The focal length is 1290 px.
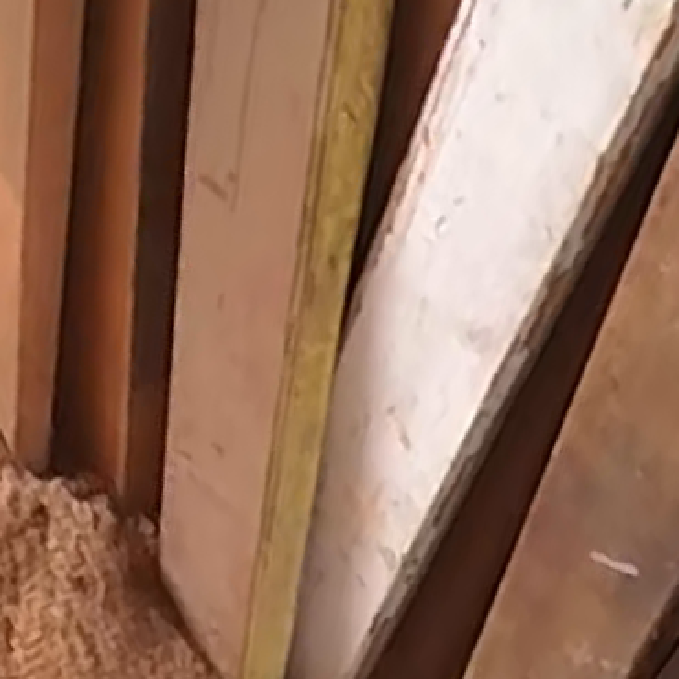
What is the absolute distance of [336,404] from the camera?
101.3 centimetres

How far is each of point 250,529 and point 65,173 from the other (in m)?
0.32

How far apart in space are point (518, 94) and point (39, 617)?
0.58 metres

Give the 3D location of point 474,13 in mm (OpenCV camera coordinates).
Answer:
(84, -198, 824)

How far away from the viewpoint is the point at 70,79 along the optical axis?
40.17 inches

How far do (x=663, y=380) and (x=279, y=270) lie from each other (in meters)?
0.28

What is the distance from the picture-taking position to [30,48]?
3.300 feet

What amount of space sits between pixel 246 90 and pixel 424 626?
51.3cm

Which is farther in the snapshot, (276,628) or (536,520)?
(276,628)

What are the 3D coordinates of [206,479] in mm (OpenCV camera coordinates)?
(-109, 117, 1073)

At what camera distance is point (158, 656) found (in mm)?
1097

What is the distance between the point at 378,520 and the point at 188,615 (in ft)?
0.70

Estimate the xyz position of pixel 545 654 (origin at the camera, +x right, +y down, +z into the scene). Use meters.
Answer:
(0.162, 0.247, 0.988)

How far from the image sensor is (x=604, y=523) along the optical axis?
0.92 meters

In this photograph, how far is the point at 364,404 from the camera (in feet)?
3.27

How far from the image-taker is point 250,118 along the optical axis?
0.92 metres

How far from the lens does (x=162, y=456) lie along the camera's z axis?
3.728 feet

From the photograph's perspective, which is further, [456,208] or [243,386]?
[243,386]

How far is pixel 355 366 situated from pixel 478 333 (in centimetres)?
11.6

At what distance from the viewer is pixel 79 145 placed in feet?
3.44
